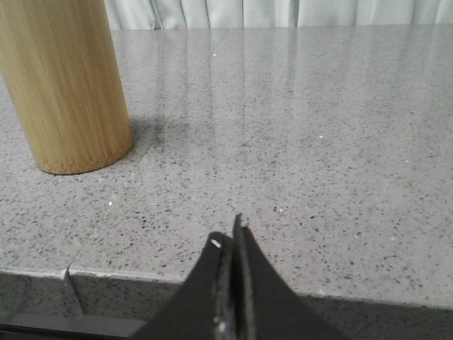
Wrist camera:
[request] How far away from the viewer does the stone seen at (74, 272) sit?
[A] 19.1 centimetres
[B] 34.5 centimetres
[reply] A
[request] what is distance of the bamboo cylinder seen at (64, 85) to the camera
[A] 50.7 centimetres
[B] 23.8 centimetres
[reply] B
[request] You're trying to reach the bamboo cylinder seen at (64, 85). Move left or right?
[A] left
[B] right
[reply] A
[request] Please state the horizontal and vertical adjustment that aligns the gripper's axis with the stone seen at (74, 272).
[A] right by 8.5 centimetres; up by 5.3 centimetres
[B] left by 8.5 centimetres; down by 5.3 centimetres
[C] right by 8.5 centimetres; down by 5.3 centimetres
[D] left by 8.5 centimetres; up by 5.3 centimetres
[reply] B
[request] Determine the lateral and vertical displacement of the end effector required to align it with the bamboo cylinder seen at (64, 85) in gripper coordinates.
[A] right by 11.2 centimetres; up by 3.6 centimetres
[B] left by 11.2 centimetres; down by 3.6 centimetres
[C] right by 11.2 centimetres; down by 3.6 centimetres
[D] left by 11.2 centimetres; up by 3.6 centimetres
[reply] D
